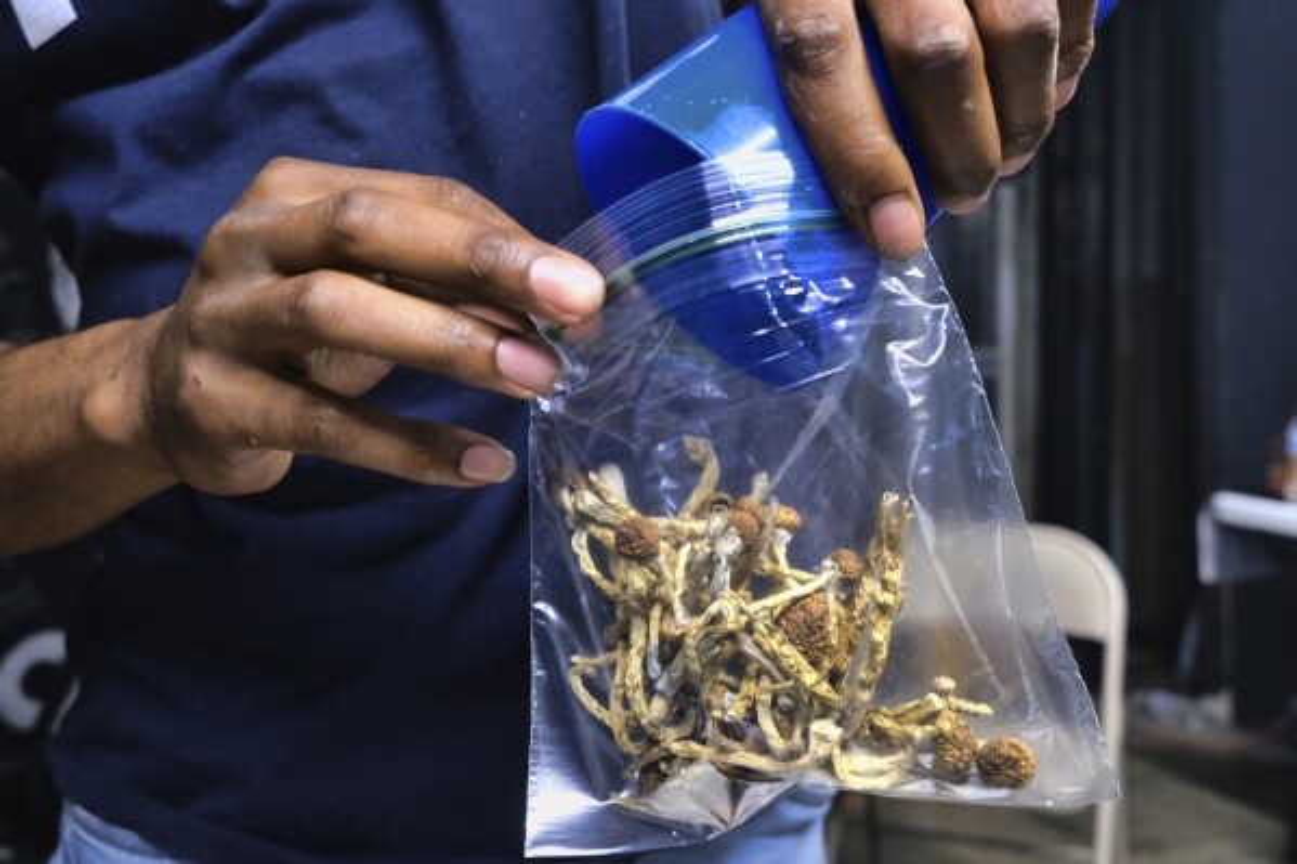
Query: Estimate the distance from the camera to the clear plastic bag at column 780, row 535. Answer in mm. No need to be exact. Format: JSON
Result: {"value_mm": 519}
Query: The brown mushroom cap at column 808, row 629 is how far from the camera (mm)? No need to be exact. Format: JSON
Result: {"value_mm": 505}
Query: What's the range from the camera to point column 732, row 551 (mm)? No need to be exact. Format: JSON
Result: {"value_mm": 510}
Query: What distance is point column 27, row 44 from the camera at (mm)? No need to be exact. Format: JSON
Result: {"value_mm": 629}
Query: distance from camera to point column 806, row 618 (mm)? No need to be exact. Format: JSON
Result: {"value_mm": 506}
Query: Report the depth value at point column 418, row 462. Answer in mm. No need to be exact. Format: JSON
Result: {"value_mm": 483}
